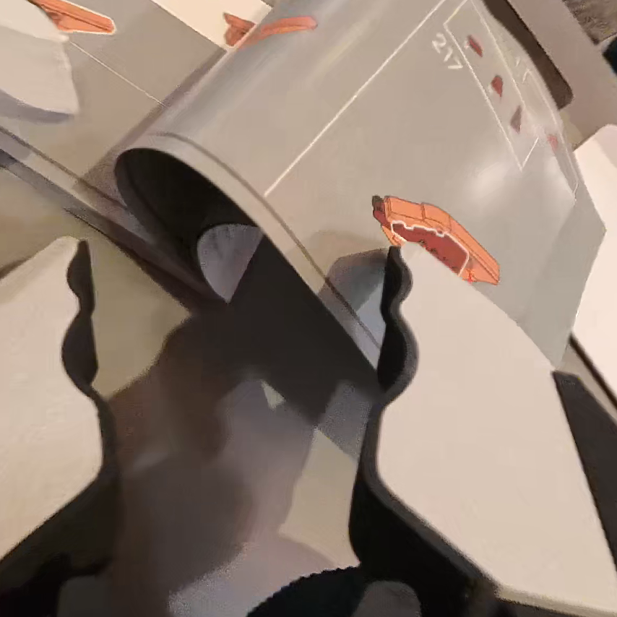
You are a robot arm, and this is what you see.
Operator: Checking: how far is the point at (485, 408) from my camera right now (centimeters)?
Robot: 8.8
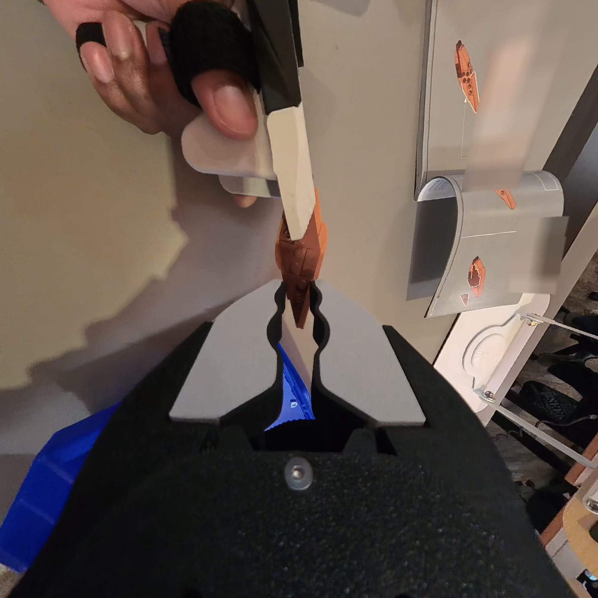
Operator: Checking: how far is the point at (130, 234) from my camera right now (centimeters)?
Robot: 20.5
